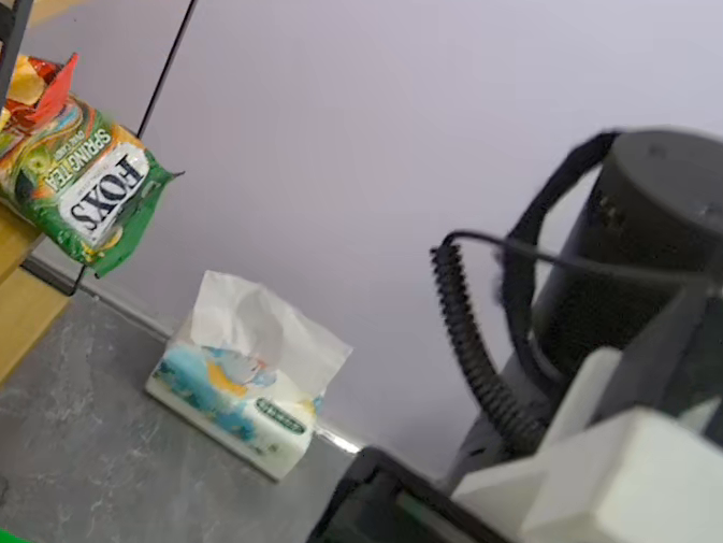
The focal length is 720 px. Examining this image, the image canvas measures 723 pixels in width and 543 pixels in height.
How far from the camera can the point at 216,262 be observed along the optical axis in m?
0.720

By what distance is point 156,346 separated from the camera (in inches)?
25.81

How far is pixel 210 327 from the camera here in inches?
23.66

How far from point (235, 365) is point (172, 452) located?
0.281 ft

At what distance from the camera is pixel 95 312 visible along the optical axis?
2.098ft

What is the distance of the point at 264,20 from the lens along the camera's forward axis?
61.0 cm

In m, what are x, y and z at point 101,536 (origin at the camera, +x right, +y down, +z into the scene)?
(-0.187, 0.178, 0.492)

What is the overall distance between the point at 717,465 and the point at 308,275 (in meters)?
0.620

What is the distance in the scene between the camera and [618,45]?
0.618 m

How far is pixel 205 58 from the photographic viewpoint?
24.63 inches

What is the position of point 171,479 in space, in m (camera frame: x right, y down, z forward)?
(-0.155, 0.156, 0.564)

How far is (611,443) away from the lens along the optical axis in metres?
0.121

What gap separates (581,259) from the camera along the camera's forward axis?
22.4 centimetres

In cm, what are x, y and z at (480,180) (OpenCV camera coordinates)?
(9.3, -7.4, 67.2)

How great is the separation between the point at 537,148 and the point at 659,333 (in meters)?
0.542
